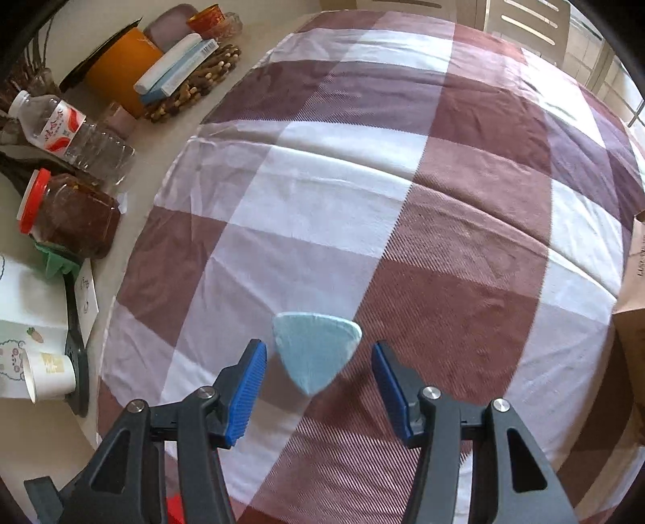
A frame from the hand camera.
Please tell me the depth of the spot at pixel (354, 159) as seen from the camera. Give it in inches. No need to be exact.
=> 6
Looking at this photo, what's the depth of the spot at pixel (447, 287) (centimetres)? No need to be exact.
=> 13
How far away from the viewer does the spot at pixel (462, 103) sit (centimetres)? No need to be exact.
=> 14
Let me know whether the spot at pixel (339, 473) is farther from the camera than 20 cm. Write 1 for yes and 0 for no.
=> 0
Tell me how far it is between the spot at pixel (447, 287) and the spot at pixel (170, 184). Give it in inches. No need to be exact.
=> 9
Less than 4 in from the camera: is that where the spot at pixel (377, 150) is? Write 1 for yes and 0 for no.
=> 0
